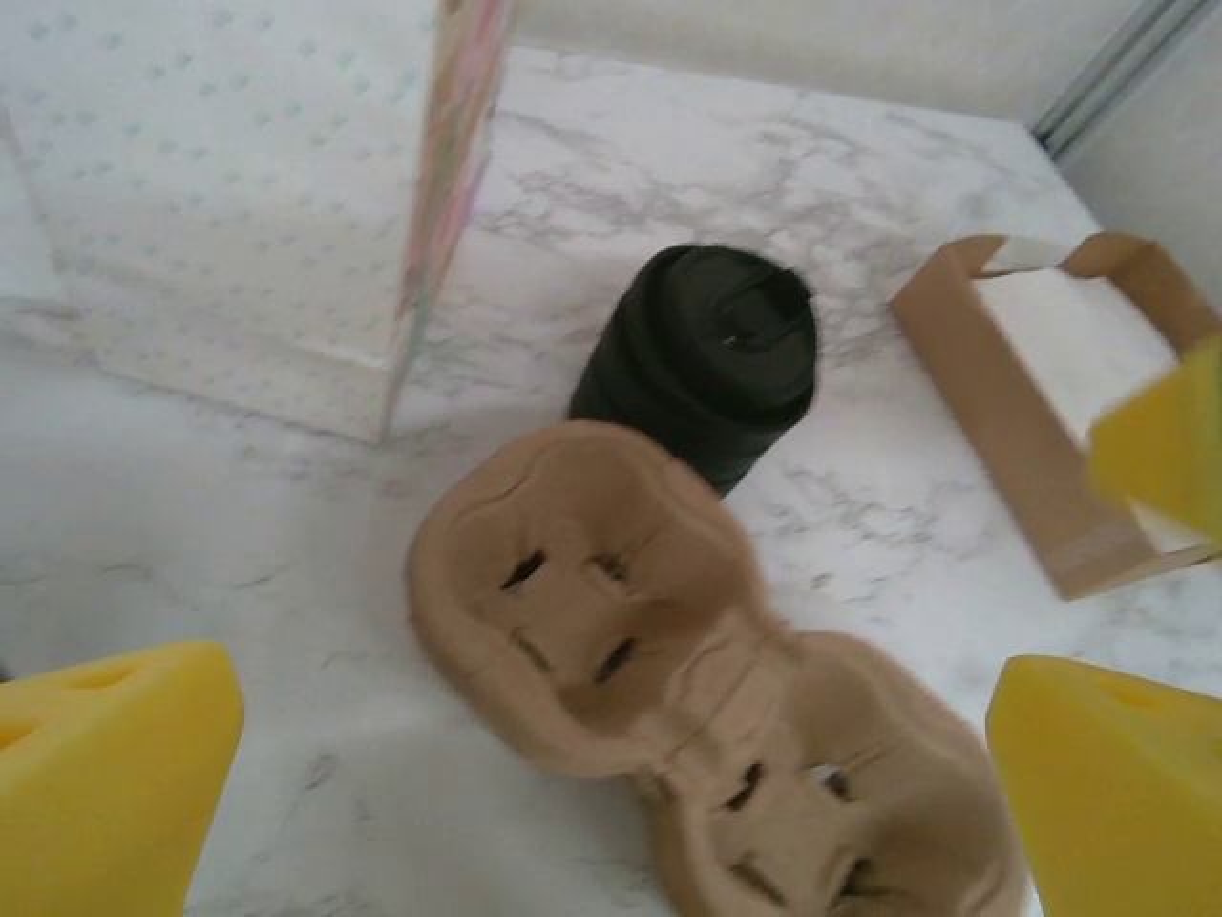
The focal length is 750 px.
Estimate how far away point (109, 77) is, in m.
0.189
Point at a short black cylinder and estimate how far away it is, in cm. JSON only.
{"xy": [707, 354], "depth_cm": 27.5}
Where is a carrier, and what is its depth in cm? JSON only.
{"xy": [631, 631], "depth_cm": 27.8}
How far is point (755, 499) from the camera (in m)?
0.362
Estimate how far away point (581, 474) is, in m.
0.269
